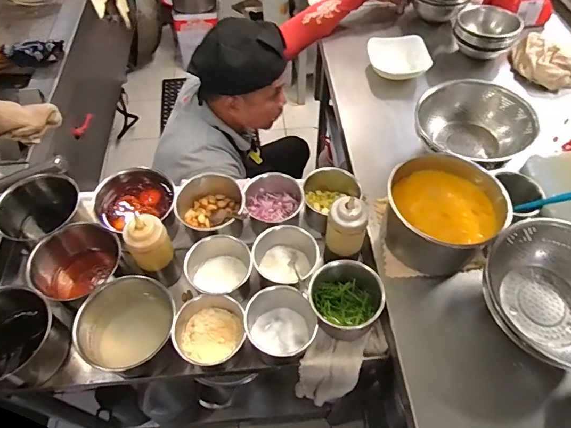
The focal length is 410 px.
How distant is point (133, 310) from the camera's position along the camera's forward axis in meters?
0.696

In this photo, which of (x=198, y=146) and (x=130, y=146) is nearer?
(x=198, y=146)

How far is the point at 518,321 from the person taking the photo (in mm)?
643

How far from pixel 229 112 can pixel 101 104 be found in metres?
0.698

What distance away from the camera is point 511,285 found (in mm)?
673

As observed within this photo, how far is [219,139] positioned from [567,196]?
71.0 centimetres

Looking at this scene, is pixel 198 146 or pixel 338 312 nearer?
pixel 338 312

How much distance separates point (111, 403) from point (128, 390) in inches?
1.74

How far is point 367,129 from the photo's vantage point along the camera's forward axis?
0.953 m

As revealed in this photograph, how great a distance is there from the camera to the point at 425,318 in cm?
70.7

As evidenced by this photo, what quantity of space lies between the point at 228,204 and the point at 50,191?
35.9 centimetres

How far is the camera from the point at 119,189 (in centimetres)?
80.8

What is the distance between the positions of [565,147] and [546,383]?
1.698 feet

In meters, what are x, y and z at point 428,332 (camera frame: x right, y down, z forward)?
(0.243, 0.202, 0.694)

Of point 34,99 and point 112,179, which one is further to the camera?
point 34,99

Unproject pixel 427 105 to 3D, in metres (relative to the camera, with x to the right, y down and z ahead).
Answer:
(0.304, -0.231, 0.871)

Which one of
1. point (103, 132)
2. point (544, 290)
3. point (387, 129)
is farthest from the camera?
point (103, 132)

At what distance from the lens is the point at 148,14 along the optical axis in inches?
75.18

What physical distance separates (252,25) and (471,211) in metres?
0.579

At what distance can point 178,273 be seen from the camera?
0.792 m

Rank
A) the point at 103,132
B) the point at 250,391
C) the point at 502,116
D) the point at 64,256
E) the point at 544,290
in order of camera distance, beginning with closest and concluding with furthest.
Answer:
the point at 544,290
the point at 64,256
the point at 502,116
the point at 250,391
the point at 103,132

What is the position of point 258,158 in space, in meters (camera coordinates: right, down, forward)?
(-0.085, -0.171, 1.256)

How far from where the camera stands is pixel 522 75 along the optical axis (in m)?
1.017
